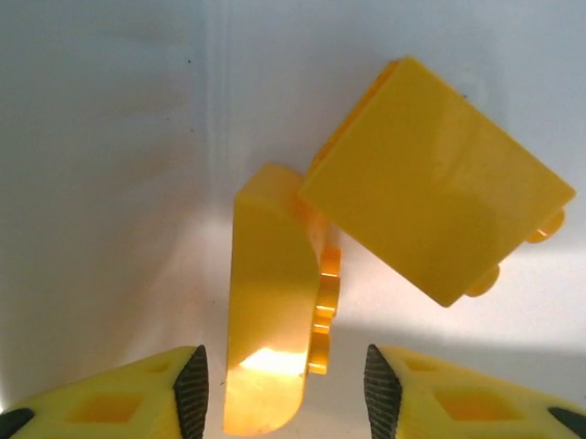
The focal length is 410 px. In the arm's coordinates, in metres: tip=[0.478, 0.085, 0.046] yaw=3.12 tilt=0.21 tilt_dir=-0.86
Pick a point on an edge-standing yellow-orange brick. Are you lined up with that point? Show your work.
Edge-standing yellow-orange brick: pixel (270, 304)
Where the gripper would land: (286, 365)
Error right in the image ≈ -0.003 m
Error up in the image ≈ 0.017 m
Image right, in the arm's axes = (cos(yaw), sin(yaw)) = (cos(3.12), sin(3.12)) = (-1.000, 0.022)
Image up, in the arm's axes = (-sin(yaw), cos(yaw)) = (-0.022, -1.000)
Move = error right × image right + error up × image up = -0.003 × (-1.000, 0.022) + 0.017 × (-0.022, -1.000) = (0.003, -0.017) m
New position = tip + move = (0.478, 0.085) + (0.003, -0.017) = (0.481, 0.068) m
Distance to move = √(0.003² + (-0.017)²) = 0.017 m
Lined up (within 0.02 m)? 0.017 < 0.02, so yes
